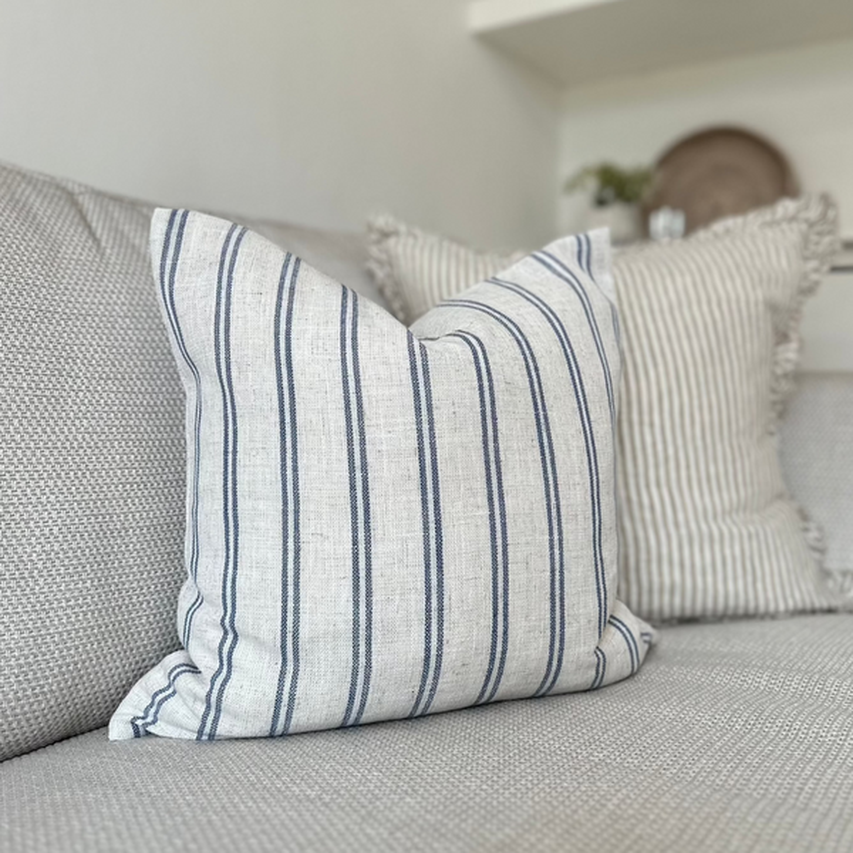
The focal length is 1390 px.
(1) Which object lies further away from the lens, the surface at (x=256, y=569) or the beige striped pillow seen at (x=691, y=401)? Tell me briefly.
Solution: The beige striped pillow seen at (x=691, y=401), it's more distant.
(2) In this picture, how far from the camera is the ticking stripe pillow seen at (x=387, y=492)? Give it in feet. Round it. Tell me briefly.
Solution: It's roughly 4 feet from the lens.
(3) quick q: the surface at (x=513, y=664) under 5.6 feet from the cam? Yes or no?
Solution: Yes.
